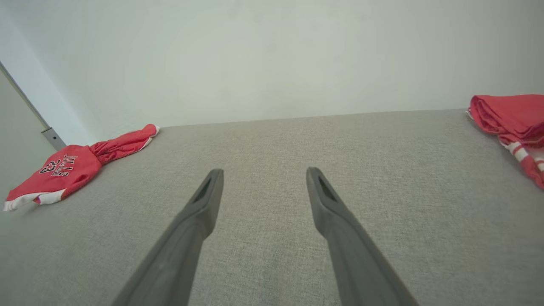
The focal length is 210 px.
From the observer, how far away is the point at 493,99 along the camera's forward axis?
281 millimetres

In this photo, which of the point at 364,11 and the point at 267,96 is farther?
the point at 267,96

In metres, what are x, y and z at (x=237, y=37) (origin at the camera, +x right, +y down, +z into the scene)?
(-0.089, -0.346, 0.543)

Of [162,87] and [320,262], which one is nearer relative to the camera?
[320,262]

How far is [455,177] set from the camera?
0.22 metres

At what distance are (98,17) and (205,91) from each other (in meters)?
0.42

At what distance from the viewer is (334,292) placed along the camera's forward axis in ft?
0.52

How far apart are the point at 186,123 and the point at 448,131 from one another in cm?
74.6

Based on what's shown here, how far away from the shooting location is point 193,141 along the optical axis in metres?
0.43

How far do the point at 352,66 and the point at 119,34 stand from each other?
2.380 ft

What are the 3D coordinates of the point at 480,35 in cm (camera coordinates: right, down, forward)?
(42.0, -26.6, 39.0)

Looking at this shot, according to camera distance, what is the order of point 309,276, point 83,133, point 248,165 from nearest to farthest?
1. point 309,276
2. point 248,165
3. point 83,133

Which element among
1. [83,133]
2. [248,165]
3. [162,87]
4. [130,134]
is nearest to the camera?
[248,165]

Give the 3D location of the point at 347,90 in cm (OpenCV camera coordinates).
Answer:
(19.4, -20.0, 53.1)

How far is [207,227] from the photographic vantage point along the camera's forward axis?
0.09 metres

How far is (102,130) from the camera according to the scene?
0.96m

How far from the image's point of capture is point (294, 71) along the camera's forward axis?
1.790ft

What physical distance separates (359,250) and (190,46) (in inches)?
27.74

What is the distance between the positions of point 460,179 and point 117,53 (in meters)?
0.95

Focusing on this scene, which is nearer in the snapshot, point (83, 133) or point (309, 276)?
point (309, 276)

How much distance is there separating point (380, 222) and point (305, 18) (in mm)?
486

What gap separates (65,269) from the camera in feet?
0.79

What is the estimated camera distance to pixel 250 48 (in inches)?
21.60
